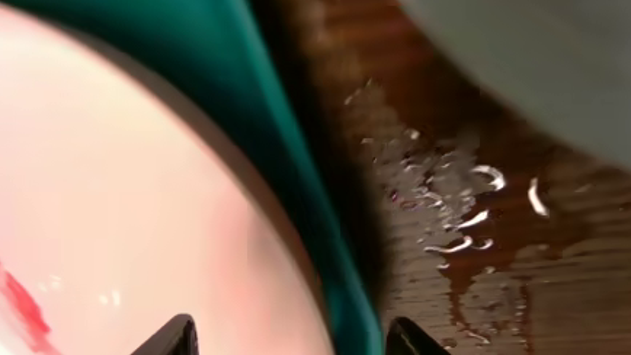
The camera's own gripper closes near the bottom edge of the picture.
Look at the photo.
What distance along the pointing axis separates the jaws from the light blue plate @ (585, 31), in centimetres? Just the number. -> 2.3
How far does the light blue plate @ (585, 31) sit to either side of the jaws, in centimetres? Just the number. Count left as positive. -> -5.8
